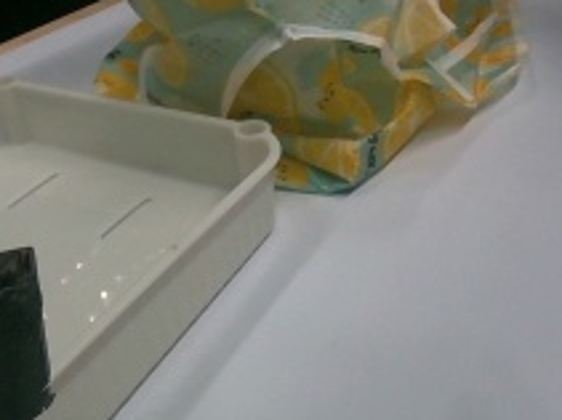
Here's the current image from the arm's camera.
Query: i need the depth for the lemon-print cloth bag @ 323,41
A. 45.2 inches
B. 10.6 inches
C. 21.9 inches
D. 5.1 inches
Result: B
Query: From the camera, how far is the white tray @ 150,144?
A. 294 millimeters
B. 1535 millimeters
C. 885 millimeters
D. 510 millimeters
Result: A
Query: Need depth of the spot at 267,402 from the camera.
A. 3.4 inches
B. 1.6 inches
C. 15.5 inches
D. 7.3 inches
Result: D
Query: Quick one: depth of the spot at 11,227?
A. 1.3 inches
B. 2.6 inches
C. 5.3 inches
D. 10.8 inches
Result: D
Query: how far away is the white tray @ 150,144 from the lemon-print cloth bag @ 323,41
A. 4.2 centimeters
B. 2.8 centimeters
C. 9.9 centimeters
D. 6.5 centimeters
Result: C
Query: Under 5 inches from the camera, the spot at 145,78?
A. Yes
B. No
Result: B
